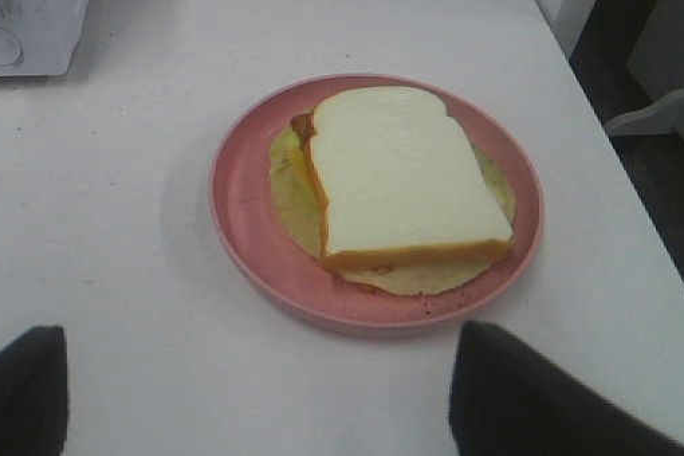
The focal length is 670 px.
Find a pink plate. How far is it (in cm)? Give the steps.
Pixel: (252, 234)
Endpoints: (211, 205), (542, 205)
Apparent span = 542 - 211 = 331 px
Real span ≈ 20.8 cm
Distance from the camera = focal length × real span / apparent span = 670 × 20.8 / 331 = 42.1 cm
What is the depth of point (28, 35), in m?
0.485
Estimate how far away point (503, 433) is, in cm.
10.1
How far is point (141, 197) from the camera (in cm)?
46.1
